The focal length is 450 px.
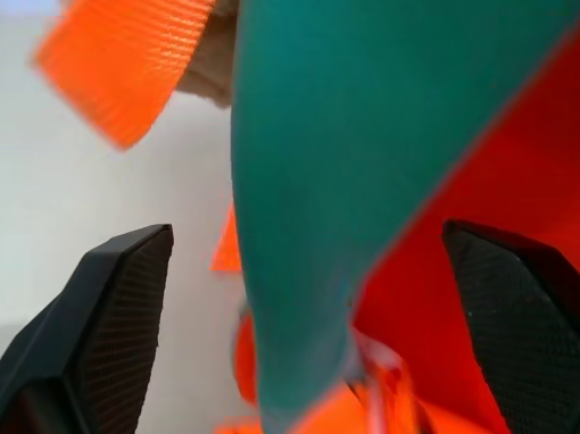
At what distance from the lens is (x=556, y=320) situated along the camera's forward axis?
6.6 centimetres

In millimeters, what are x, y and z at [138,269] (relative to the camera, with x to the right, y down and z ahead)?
(-27, 9, 79)

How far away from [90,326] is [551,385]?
6.8 centimetres

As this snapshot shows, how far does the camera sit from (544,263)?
2.94 inches

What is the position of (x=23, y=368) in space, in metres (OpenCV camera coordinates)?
(-0.035, 0.020, 0.057)

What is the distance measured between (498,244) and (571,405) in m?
0.028

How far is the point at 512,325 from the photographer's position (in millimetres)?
77

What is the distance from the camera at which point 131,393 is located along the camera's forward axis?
0.245 feet

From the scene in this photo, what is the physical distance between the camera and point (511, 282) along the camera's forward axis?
0.255 feet

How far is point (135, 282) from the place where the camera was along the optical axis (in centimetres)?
7.8

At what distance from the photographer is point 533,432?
0.072 metres

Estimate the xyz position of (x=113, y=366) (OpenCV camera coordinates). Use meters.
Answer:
(-0.027, 0.023, 0.067)

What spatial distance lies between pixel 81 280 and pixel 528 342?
7.2 centimetres

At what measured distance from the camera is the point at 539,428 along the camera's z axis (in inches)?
2.77

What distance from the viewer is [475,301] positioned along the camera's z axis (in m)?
0.091
